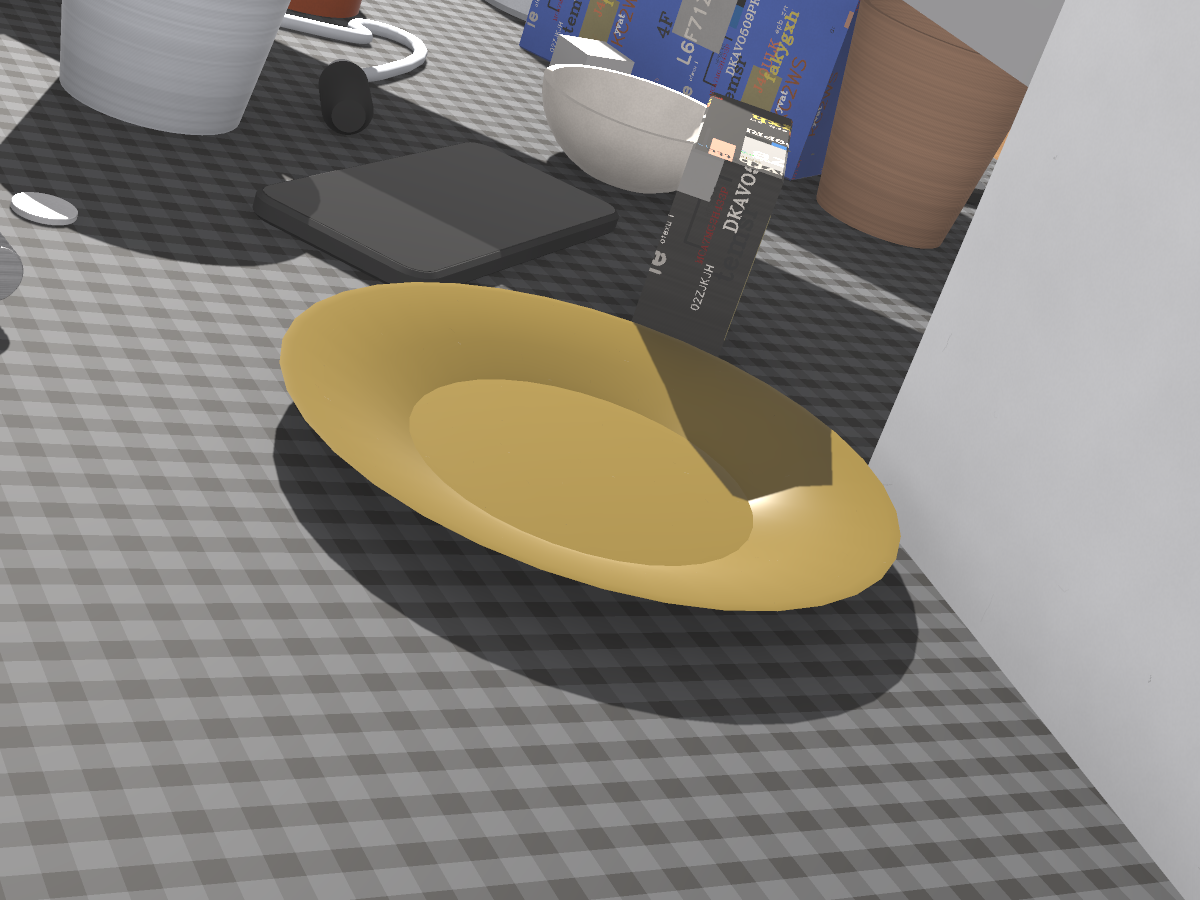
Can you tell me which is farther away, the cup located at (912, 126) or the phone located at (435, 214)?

the cup

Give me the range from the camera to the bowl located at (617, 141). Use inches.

approx. 27.8 inches

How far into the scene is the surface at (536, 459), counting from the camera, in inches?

approx. 19.1 inches

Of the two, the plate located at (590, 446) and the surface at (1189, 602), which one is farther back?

the plate located at (590, 446)

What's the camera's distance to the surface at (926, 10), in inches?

approx. 23.1 inches

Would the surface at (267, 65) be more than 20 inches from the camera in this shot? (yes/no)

yes

